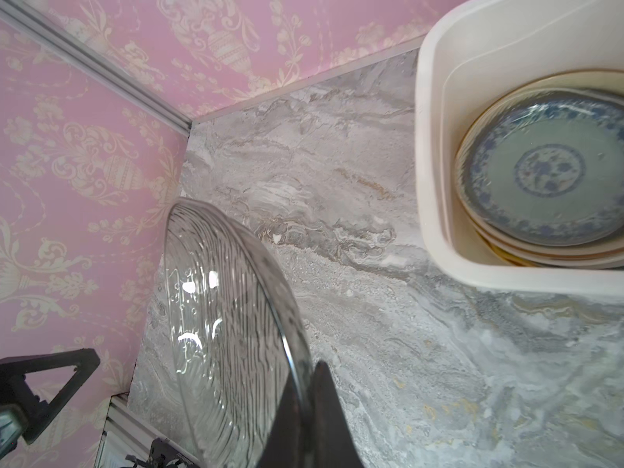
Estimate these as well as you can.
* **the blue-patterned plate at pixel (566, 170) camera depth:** 267 millimeters
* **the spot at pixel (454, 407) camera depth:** 317 millimeters
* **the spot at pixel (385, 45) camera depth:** 493 millimeters
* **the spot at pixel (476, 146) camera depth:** 303 millimeters
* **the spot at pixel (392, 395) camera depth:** 352 millimeters
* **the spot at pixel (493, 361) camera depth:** 309 millimeters
